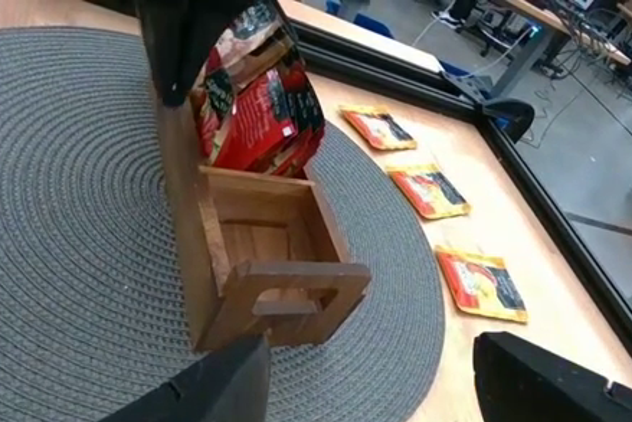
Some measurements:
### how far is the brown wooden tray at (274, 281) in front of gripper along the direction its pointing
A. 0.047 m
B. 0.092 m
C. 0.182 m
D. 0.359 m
B. 0.092 m

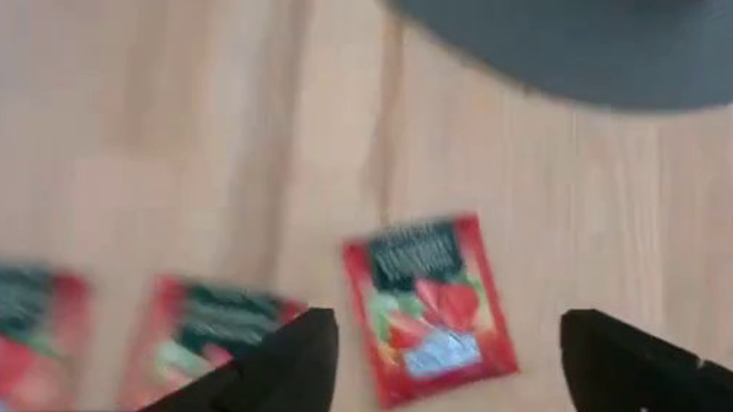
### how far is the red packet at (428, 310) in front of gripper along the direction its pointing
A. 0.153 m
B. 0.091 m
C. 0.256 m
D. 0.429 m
B. 0.091 m

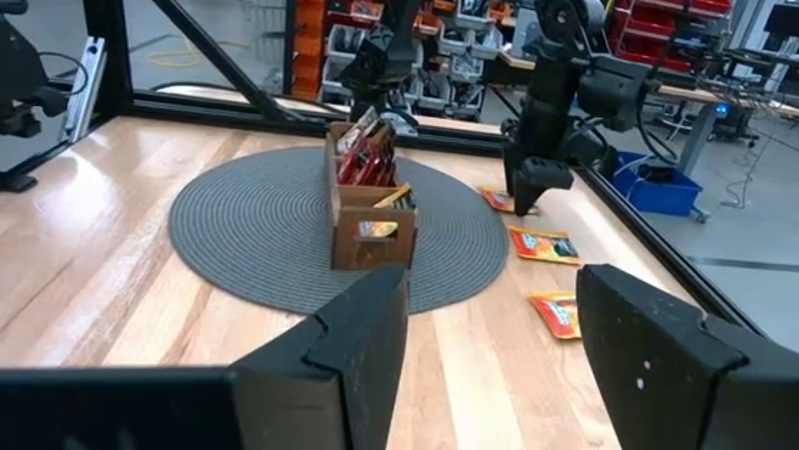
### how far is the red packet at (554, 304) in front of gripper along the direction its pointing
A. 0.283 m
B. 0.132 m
A. 0.283 m

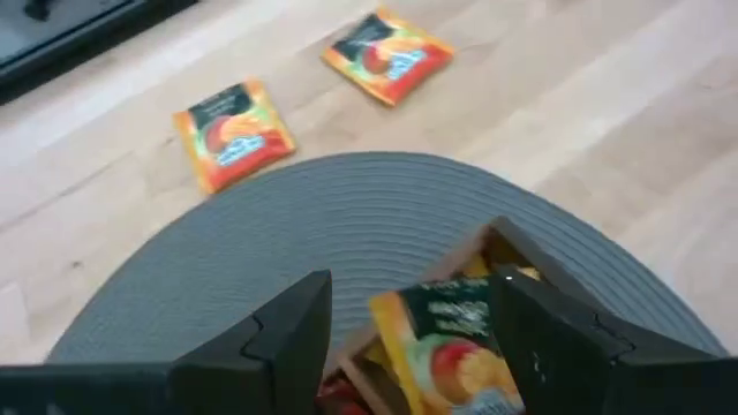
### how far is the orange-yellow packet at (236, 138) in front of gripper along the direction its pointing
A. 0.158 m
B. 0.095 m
A. 0.158 m

